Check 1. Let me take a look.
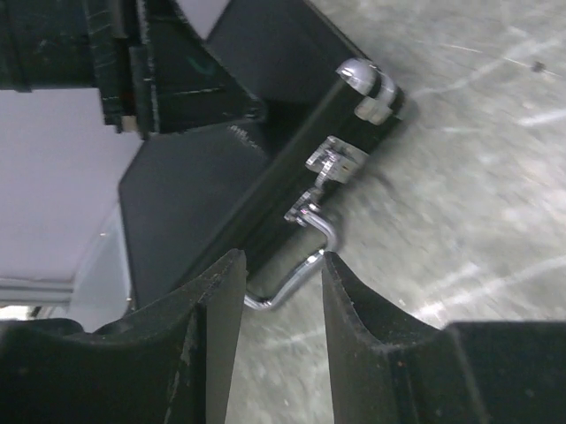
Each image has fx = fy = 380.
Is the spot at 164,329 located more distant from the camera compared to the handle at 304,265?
nope

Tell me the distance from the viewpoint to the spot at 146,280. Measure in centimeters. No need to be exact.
36 centimeters

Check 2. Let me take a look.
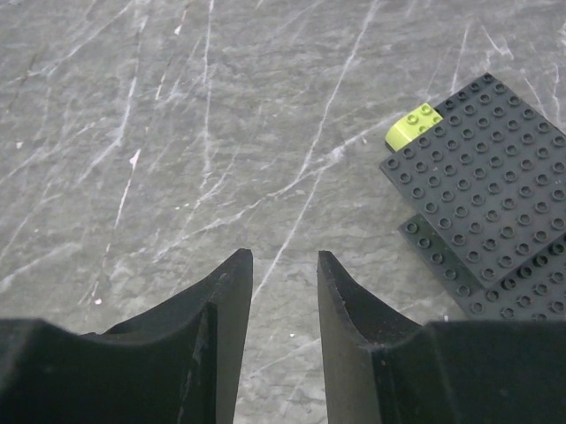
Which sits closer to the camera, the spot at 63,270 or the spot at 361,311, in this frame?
the spot at 361,311

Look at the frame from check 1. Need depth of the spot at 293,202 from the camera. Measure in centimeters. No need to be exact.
28 centimeters

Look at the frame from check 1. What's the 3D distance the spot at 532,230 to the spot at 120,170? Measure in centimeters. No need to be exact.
54 centimeters

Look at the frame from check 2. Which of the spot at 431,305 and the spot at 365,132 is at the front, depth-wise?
the spot at 431,305

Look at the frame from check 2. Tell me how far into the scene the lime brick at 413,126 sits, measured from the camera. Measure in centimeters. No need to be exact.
35 centimeters

